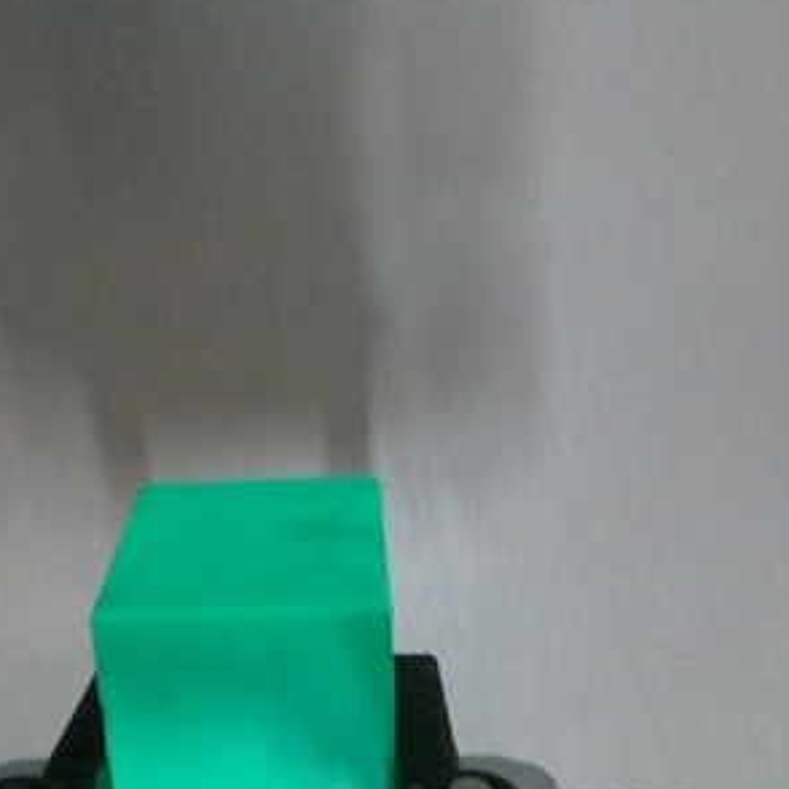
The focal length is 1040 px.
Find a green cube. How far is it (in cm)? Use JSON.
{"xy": [242, 607], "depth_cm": 12.3}
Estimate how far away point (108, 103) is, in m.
0.188
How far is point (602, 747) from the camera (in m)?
0.217
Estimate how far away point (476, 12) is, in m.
0.189
